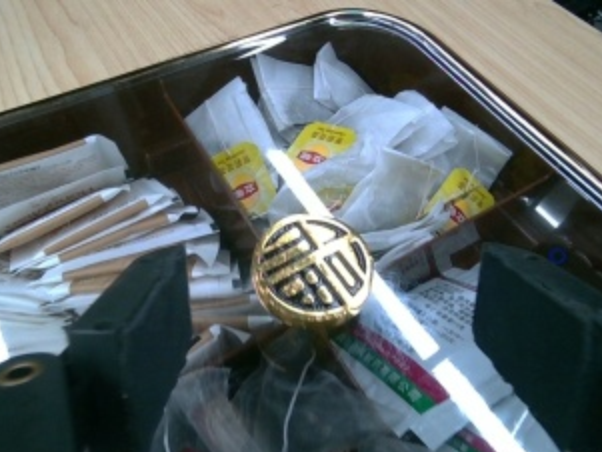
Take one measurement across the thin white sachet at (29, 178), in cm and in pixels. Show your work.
True size ~ 1.5 cm
Edge pixels: (24, 158), (34, 195)
Size in the image = sqrt((34 - 24)**2 + (195 - 158)**2) = 38 px
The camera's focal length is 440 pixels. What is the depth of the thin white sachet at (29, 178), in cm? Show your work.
Depth = focal length * true size / size in the image = 440 * 1.5 / 38 = 17.4 cm
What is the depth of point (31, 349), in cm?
13.0
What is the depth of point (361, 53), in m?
0.230
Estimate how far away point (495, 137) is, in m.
0.198
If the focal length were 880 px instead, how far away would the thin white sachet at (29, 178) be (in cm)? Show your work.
Depth = focal length * true size / size in the image = 880 * 1.5 / 38 = 34.7 cm
